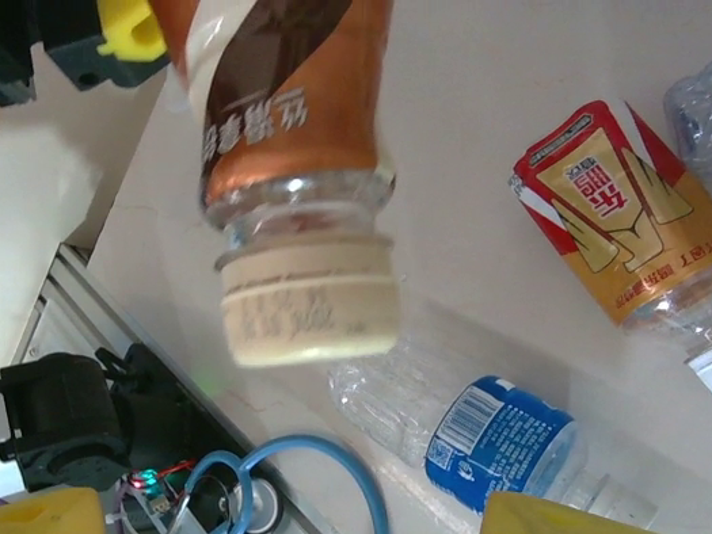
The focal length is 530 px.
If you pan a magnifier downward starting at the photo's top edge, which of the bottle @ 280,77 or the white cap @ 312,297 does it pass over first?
The bottle

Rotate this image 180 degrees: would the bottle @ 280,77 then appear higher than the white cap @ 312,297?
No

